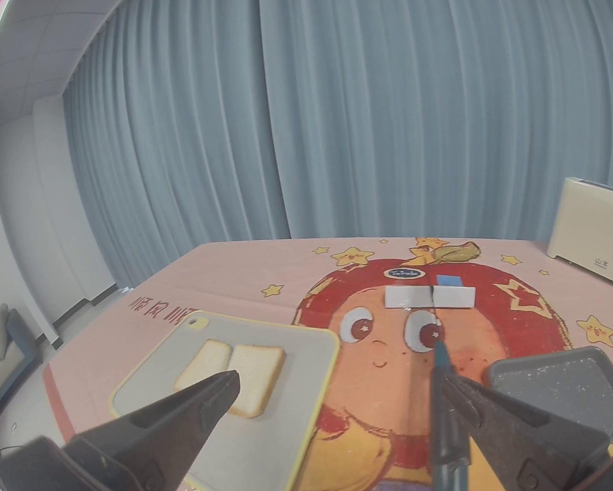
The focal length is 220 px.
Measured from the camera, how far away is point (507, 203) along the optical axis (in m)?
0.669

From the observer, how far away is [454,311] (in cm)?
22.1

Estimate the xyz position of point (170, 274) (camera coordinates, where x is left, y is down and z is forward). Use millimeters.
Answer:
(357, 66, 529)

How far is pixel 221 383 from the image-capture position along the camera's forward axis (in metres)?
0.081

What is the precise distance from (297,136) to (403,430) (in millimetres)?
1046

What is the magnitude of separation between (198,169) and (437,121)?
1296 millimetres

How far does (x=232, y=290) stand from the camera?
0.385m

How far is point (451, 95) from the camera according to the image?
62.7 centimetres

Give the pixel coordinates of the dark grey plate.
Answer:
(564, 387)

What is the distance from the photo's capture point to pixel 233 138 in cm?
105.2

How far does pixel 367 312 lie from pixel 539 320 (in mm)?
228

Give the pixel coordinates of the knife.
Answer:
[449, 484]

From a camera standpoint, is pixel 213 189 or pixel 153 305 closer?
pixel 153 305

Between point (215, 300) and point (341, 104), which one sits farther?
point (341, 104)

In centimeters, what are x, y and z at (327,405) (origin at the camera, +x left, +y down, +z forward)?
(-1.4, 13.9, 15.9)

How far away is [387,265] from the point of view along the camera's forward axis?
362 millimetres

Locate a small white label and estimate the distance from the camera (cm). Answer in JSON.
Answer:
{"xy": [425, 296], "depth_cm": 24.0}

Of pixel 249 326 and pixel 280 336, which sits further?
pixel 249 326

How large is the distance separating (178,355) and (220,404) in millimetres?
227

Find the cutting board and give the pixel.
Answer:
(250, 467)

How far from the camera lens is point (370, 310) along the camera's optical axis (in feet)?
0.869

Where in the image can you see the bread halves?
(231, 366)
